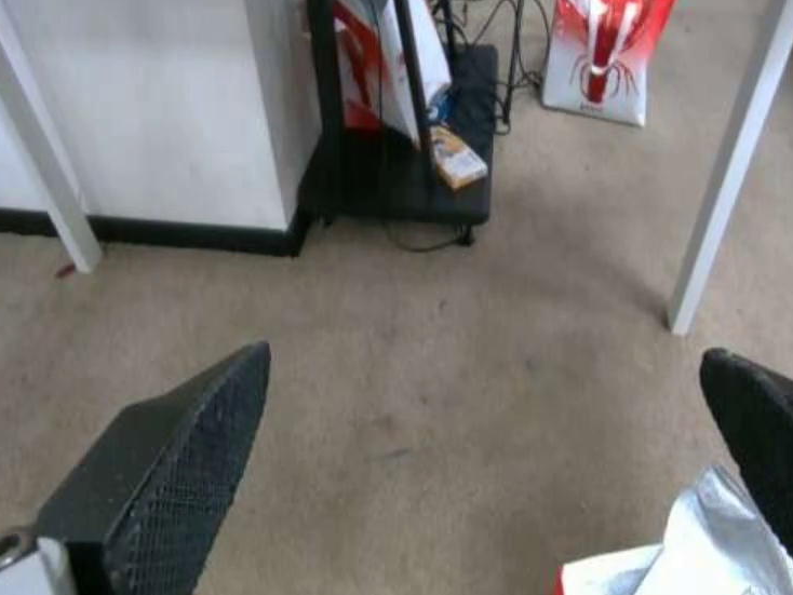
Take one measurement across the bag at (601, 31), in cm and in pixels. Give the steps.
Physical size: about 27.2 cm
Edges: (553, 22), (656, 42)
Size in pixels = sqrt((656 - 553)^2 + (42 - 22)^2) = 105 px
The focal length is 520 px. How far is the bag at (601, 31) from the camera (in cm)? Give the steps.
Depth = focal length * physical size / size in pixels = 520 * 27.2 / 105 = 134.7 cm
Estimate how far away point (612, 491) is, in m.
0.82
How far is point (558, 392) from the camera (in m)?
0.94
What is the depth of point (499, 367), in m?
0.97
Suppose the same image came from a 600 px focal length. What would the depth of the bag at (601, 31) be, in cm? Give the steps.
Depth = focal length * physical size / size in pixels = 600 * 27.2 / 105 = 155.4 cm
